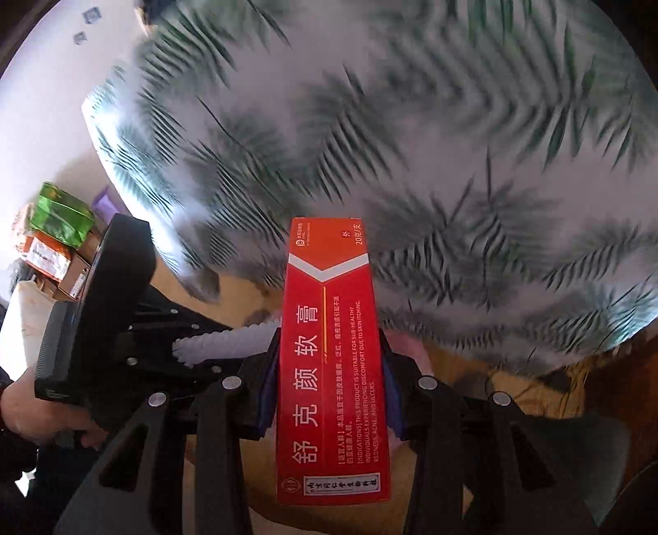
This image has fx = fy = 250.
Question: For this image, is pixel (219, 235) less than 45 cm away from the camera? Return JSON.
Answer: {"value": true}

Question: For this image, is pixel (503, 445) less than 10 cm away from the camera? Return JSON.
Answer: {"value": true}

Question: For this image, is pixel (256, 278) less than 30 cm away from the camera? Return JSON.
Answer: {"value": false}

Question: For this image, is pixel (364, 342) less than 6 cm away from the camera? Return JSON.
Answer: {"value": false}

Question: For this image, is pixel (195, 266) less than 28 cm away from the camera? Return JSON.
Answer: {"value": false}

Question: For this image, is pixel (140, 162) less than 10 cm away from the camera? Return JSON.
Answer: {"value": false}

